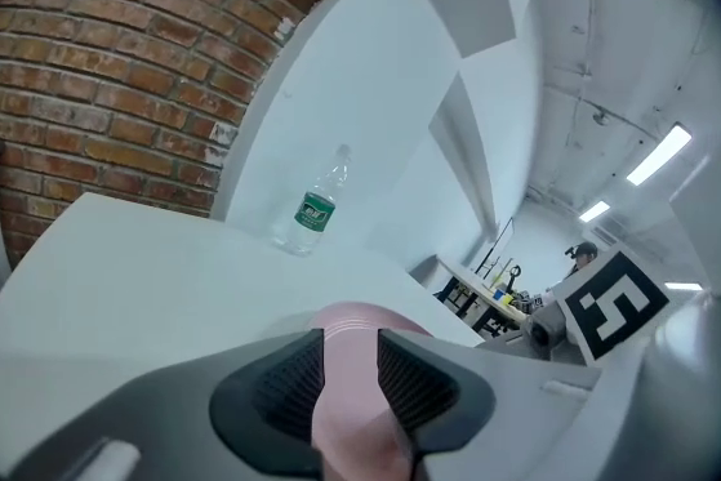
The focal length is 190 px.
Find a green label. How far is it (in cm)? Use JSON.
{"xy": [315, 210], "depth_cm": 33.2}
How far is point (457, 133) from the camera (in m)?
0.908
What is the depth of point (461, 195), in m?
1.342
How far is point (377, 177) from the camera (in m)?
0.489
